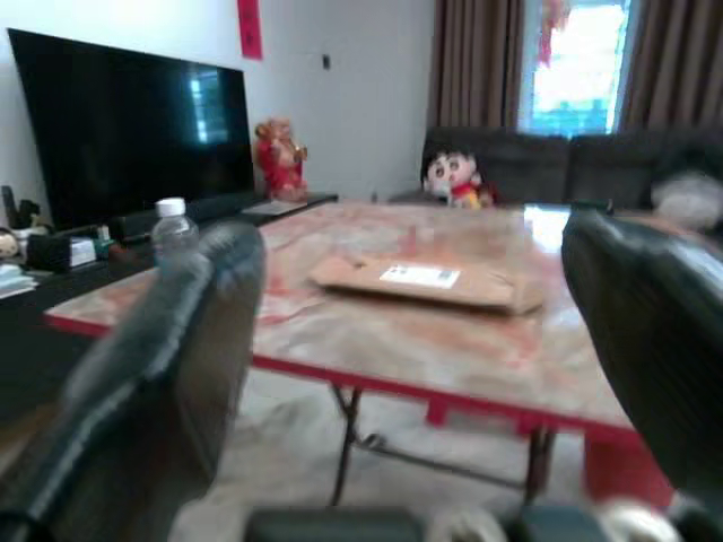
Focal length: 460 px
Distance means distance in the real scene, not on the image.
(1) how far away is the spot at pixel (305, 265) from the spot at pixel (531, 401)
Solution: My estimate is 447 mm.
(2) Let me know the depth of the spot at pixel (531, 401).
Solution: Somewhere near 370 mm.
(3) From the camera's viewpoint, is the spot at pixel (92, 332) closer in than the spot at pixel (623, 289)?
Solution: No.
(4) Could you estimate how far the spot at pixel (480, 341) is from the camera?
Solution: Roughly 471 mm from the viewpoint.
(5) I want to know how far the spot at pixel (343, 313) is from the camera.
Solution: About 551 mm from the camera.
